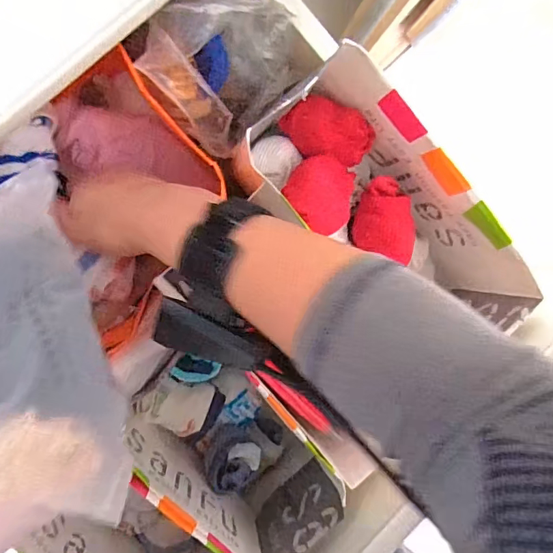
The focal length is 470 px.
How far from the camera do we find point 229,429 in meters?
0.45

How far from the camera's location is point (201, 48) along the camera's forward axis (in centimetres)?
34.4

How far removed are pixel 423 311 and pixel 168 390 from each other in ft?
0.89

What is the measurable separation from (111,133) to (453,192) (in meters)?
0.30

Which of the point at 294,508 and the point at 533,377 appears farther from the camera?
the point at 294,508

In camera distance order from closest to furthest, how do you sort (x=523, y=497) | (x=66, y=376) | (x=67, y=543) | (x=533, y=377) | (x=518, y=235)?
(x=523, y=497) < (x=533, y=377) < (x=66, y=376) < (x=67, y=543) < (x=518, y=235)

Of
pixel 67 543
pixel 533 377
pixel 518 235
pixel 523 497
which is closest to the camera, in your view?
pixel 523 497

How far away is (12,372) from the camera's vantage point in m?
0.20

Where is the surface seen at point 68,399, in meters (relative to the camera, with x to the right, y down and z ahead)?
(-0.091, 0.054, 0.205)

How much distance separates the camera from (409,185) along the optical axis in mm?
429

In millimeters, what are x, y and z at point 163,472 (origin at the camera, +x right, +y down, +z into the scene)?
(-88, 153, 364)

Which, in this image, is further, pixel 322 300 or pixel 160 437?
pixel 160 437

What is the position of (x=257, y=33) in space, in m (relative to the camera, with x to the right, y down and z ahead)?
(-0.016, -0.197, 0.378)

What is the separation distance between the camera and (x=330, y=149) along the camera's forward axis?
415 mm

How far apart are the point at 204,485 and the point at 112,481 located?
0.20m

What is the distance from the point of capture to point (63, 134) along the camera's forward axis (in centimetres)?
40.8

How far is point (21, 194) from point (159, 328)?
109mm

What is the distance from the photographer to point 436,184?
39.8cm

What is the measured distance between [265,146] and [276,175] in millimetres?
28

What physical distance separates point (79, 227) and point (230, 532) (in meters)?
0.26

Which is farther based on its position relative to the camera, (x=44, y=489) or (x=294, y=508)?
(x=294, y=508)

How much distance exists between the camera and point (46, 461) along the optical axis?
0.19 metres

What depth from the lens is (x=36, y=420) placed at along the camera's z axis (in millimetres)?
195
